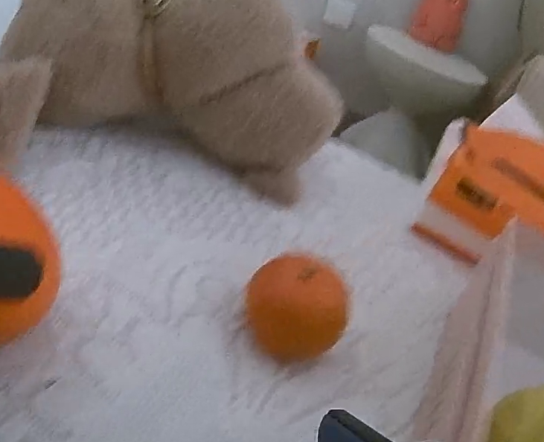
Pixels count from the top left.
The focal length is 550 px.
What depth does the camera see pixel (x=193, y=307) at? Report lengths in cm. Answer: Somewhere near 25.0 cm.
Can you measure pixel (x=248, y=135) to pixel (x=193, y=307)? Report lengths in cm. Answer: The distance is about 11.6 cm.
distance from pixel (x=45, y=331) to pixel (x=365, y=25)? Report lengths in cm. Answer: Close to 157.2 cm.
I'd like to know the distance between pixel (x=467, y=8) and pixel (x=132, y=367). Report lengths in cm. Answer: About 154.8 cm.
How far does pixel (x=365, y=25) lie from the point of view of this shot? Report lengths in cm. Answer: The depth is 159.7 cm.
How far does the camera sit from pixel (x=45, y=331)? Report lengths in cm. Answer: About 21.3 cm from the camera.
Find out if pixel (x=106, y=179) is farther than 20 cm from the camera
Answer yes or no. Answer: yes
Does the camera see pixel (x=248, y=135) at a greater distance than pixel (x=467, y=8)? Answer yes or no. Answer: no
